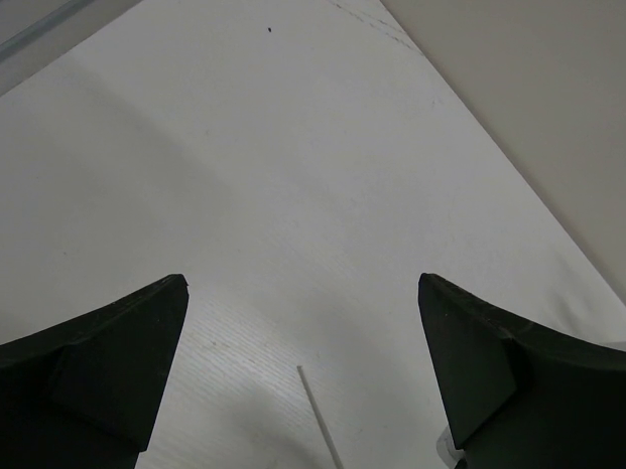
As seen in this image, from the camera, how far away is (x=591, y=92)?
0.511 m

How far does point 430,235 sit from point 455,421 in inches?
14.07

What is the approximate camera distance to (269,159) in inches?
13.64

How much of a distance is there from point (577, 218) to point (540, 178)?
11.2 centimetres

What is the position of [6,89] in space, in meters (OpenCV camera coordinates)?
(-0.193, -0.092, 0.248)

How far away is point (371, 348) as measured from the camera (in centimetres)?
35.6

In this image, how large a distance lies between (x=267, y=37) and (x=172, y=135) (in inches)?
6.22

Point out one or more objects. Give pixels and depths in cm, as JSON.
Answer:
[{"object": "stick", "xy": [318, 415], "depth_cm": 30.7}]

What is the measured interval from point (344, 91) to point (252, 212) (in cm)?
19.5

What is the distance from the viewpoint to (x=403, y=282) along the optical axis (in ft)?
1.329

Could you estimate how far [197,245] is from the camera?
28.7 cm

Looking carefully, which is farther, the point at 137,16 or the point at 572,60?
the point at 572,60

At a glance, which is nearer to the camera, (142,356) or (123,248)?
(142,356)

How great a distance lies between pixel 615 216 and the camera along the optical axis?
2.112 feet

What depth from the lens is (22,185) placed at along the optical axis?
233 mm

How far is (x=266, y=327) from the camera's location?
0.301 metres

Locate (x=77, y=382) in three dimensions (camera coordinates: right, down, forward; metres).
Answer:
(-0.050, 0.031, 0.082)

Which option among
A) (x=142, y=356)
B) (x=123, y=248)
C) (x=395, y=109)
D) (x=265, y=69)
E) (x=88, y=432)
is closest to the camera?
(x=88, y=432)
